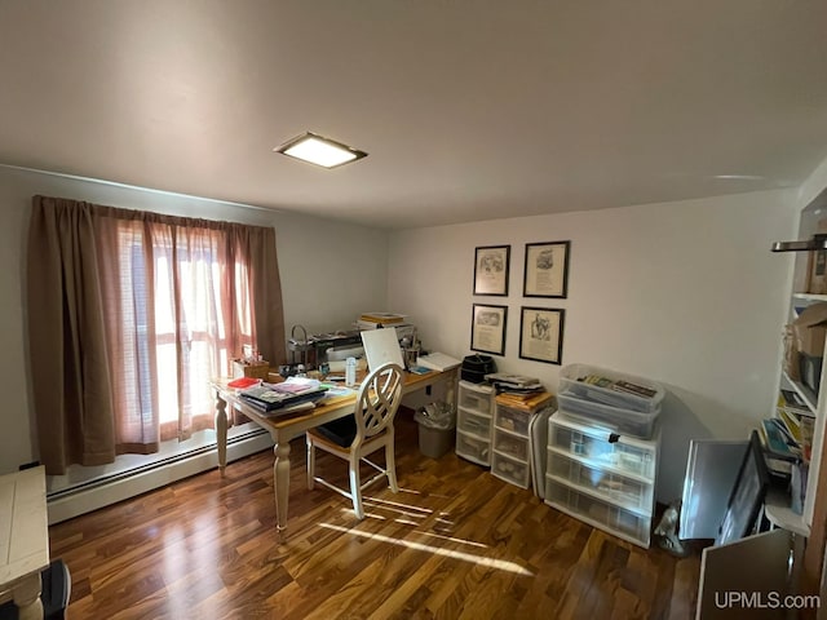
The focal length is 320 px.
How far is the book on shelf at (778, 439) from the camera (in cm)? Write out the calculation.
Endpoints: (764, 419), (793, 460)
Actual size ≈ 23.2 cm
Apparent size = √((793 - 764)² + (460 - 419)²) = 50 px
Distance = focal length × actual size / apparent size = 320 × 23.2 / 50 = 148.5 cm
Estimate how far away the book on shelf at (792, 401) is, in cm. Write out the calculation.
Endpoints: (776, 402), (813, 412)
Actual size ≈ 18.4 cm
Apparent size = √((813 - 776)² + (412 - 402)²) = 38 px
Distance = focal length × actual size / apparent size = 320 × 18.4 / 38 = 154.9 cm
